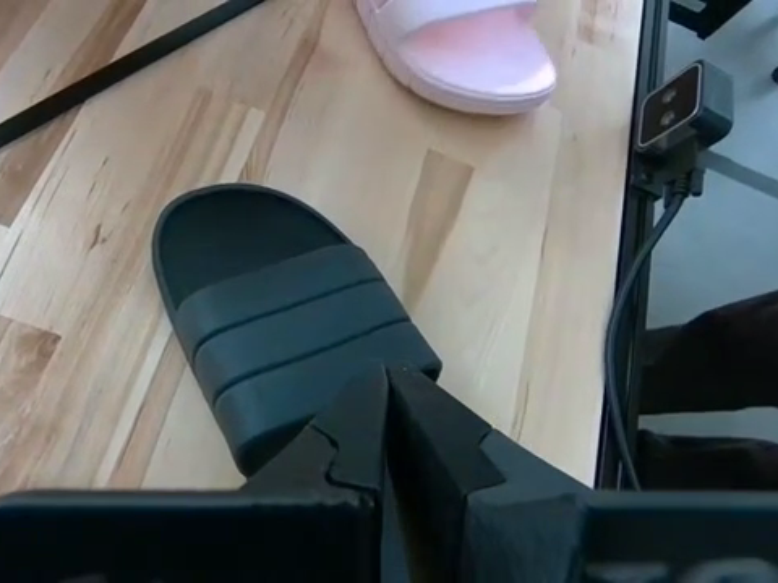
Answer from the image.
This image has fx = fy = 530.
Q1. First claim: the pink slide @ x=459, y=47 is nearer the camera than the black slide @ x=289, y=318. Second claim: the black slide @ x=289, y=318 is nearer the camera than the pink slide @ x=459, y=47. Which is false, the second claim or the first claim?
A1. the first claim

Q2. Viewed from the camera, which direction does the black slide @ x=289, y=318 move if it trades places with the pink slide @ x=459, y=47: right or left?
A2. right

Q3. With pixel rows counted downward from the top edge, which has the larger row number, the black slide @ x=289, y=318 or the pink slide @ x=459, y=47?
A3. the black slide

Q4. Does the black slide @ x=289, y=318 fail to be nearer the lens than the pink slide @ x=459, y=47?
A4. no

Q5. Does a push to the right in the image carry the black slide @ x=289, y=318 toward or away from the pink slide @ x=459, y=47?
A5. toward

